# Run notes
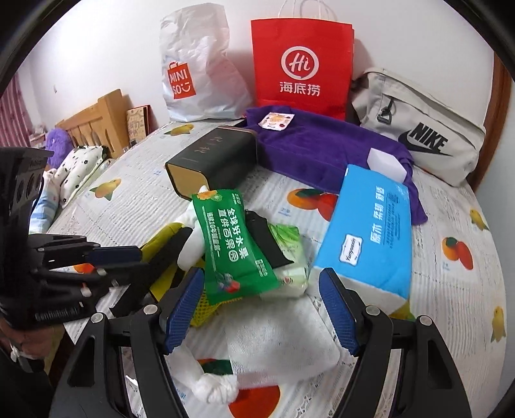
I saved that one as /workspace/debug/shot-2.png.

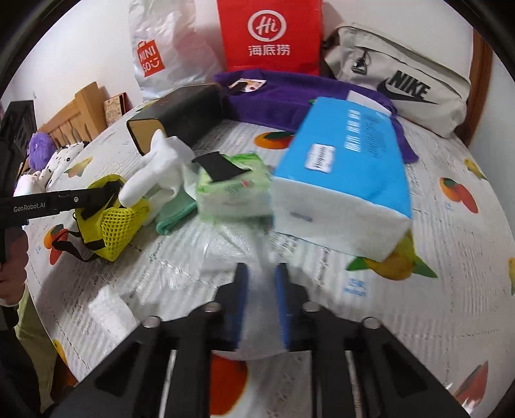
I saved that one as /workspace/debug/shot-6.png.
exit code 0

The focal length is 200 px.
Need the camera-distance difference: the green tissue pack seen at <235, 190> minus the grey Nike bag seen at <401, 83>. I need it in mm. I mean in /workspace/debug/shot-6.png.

-115 mm

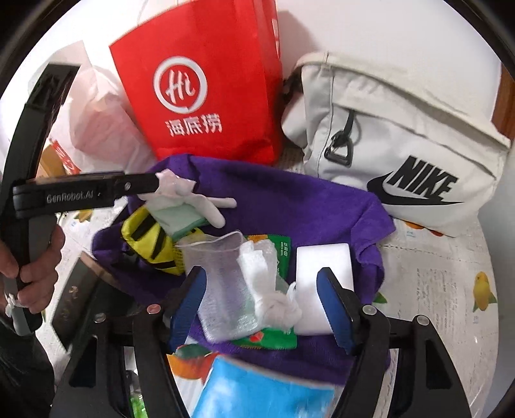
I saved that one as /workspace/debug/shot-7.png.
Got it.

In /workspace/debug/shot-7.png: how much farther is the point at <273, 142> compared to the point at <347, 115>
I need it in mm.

86 mm

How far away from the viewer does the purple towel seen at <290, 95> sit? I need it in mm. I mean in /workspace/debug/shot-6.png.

319 mm

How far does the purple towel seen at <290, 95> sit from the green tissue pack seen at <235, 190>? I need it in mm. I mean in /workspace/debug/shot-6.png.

292 mm

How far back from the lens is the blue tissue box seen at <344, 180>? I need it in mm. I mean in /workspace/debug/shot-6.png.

101 mm

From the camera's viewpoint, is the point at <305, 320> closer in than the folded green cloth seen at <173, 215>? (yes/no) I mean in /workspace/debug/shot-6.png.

yes

